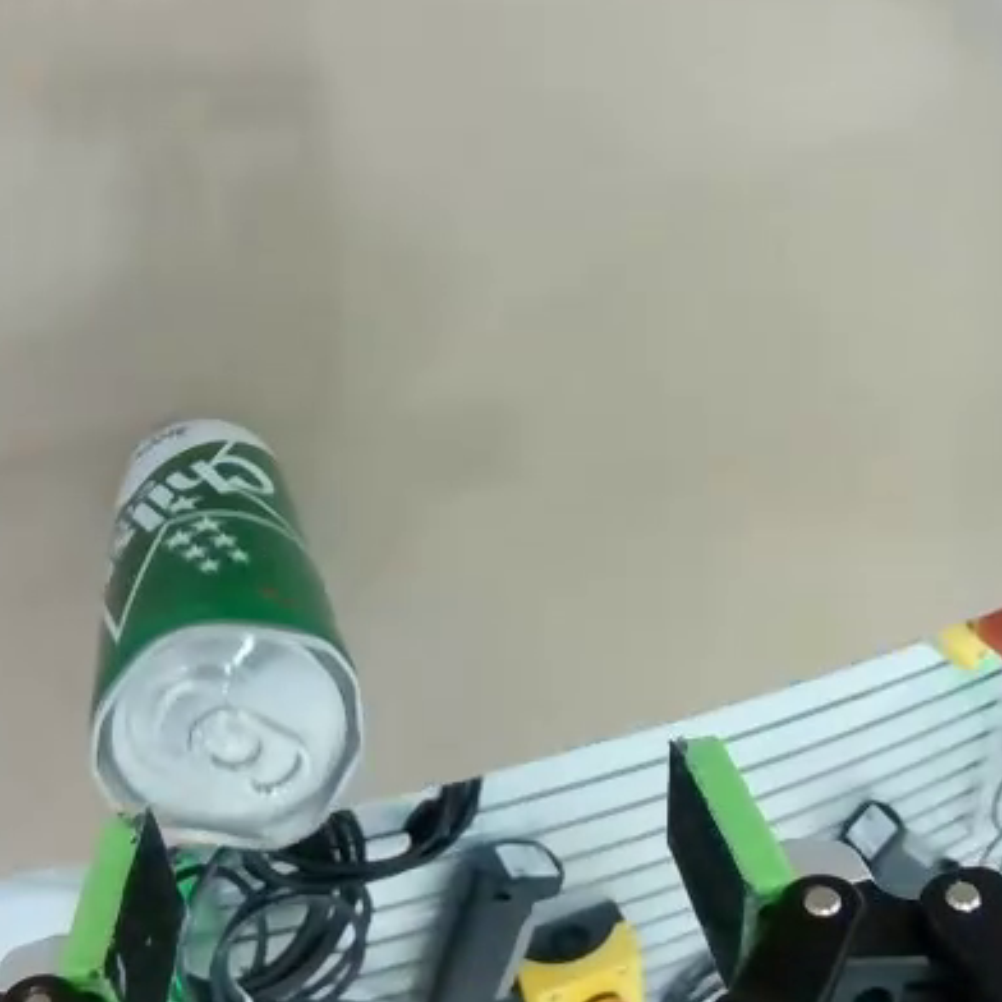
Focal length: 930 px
Question: Before the grasp: does the green can fit within a 0.03 m grip aperture? Yes or no?
Answer: no

Question: what is distance of the green can to the camera
Answer: 0.161 m

